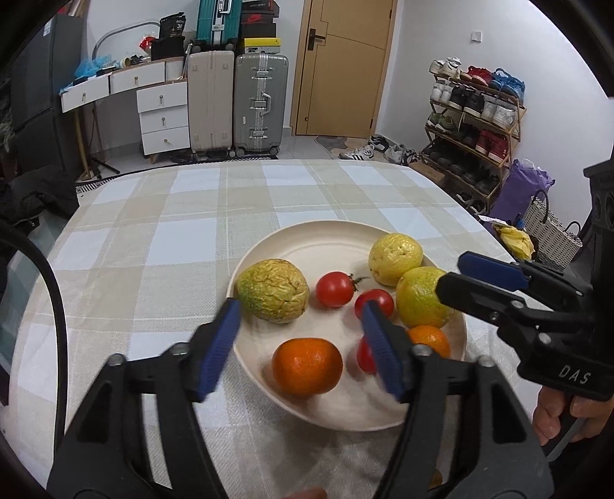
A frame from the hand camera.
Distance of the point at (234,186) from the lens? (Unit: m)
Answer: 0.336 m or so.
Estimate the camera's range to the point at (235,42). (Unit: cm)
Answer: 111.1 cm.
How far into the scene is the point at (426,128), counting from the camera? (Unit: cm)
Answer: Somewhere near 140.8 cm.
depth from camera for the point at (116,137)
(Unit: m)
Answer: About 1.488 m.
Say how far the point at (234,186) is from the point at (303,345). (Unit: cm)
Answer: roughly 27.3 cm
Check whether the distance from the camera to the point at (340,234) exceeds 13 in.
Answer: nope
